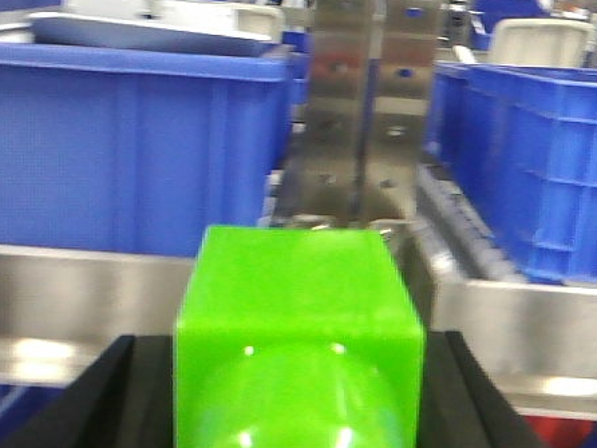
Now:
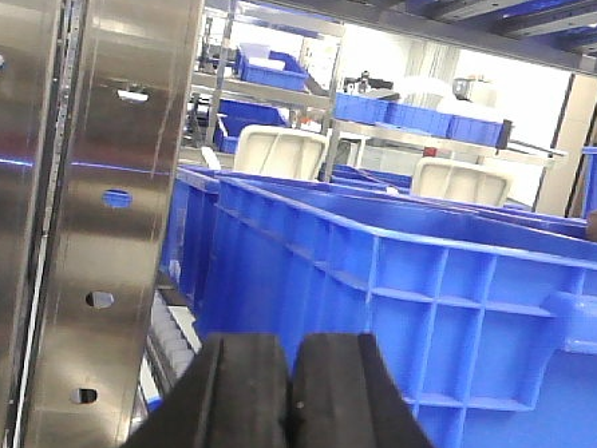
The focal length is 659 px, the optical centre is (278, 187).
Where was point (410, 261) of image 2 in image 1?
[584, 99]
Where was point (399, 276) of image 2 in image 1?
[577, 109]
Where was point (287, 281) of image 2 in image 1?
[513, 127]
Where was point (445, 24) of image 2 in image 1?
out of view
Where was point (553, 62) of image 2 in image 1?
out of view
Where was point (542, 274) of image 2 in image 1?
out of view
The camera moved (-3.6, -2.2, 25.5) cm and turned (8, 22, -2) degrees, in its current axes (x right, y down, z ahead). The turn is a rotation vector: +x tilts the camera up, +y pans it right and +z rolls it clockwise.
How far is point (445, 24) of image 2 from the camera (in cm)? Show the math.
Match in image 1: out of view, so can't triangulate
Depth ≈ 114.1 cm
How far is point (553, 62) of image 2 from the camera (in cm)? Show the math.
Match in image 1: out of view, so can't triangulate
Depth ≈ 117.6 cm
